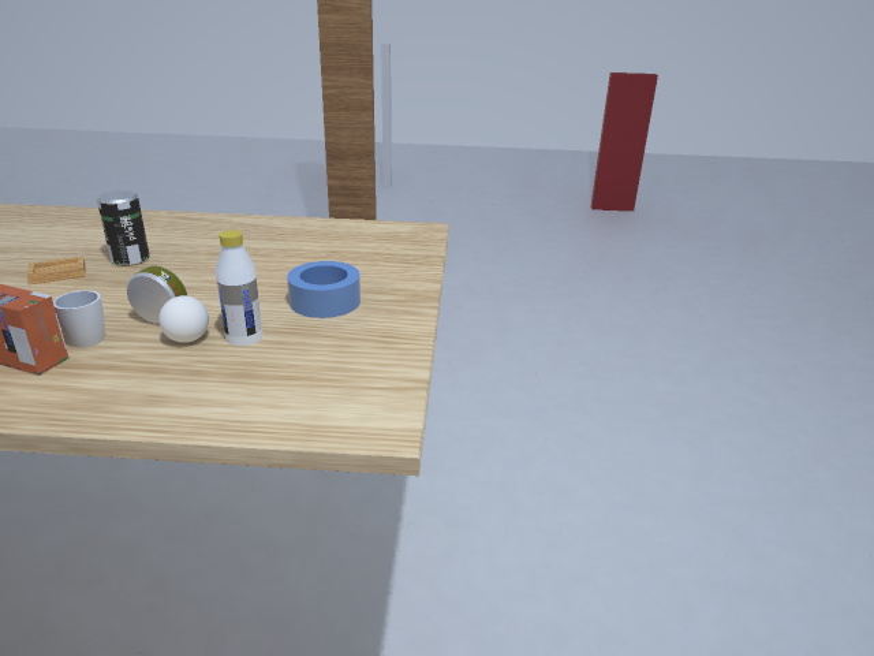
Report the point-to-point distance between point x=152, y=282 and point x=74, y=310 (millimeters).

109

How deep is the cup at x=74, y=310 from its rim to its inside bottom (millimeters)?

60

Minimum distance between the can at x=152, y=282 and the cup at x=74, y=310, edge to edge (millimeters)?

42

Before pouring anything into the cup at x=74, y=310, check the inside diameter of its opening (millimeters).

53

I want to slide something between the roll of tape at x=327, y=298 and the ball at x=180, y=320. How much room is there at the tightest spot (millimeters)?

133

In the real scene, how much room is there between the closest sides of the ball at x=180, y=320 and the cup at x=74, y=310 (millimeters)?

80

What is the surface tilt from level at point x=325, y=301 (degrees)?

90

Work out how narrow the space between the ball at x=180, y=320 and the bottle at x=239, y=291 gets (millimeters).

20

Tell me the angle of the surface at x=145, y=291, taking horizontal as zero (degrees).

90

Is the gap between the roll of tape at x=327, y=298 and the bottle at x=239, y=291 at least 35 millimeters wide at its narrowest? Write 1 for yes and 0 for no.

1

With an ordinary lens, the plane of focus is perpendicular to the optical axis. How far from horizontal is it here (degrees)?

61

